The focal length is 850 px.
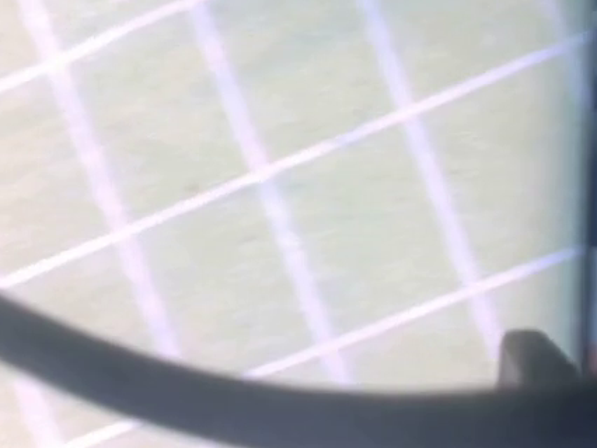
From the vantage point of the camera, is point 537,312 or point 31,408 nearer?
point 537,312

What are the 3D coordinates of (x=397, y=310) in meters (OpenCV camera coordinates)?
(0.025, 0.022, 0.217)

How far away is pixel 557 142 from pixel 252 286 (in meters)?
0.085

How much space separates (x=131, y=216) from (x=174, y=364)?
0.137ft

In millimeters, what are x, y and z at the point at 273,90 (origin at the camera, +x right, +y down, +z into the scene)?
(-6, -35, 220)

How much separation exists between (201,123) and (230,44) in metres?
0.022

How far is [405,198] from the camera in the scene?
0.216m

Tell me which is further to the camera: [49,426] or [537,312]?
[49,426]

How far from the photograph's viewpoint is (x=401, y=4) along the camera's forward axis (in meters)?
0.214

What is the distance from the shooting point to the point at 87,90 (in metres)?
0.231

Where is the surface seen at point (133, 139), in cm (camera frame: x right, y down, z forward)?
(-4.4, -2.3, 22.9)

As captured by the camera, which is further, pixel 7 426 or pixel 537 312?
pixel 7 426

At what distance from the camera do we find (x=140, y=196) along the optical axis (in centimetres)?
22.9

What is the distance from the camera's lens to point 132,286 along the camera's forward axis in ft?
0.756

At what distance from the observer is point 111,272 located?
23.1 centimetres

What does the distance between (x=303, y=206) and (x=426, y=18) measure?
5.6 cm

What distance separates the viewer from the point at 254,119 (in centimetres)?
22.2

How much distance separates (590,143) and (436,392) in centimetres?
7.3

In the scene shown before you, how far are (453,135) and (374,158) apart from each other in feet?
0.067

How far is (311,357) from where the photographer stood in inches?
8.68

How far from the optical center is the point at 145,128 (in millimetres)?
229
